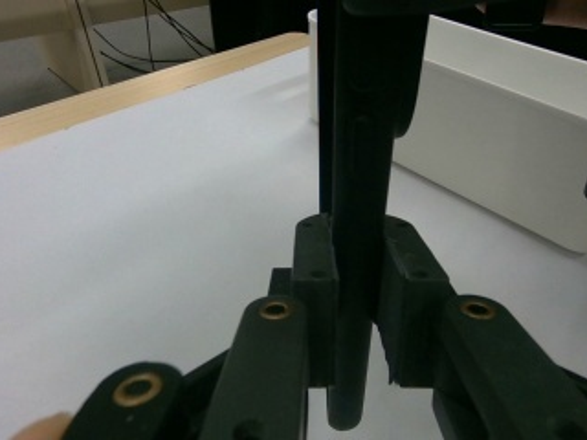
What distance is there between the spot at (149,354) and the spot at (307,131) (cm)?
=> ~24 cm
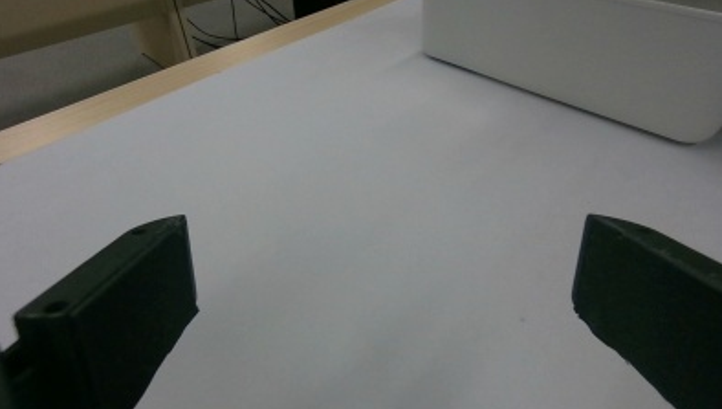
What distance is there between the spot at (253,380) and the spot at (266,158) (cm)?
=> ~17 cm
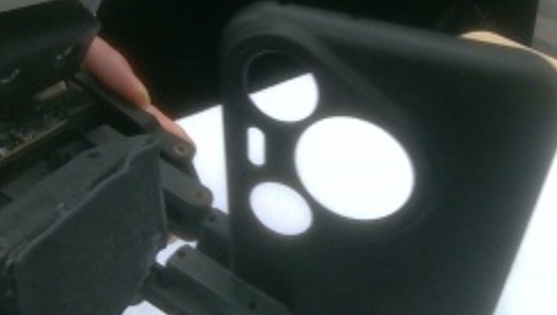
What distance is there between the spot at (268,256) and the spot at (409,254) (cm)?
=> ~4 cm
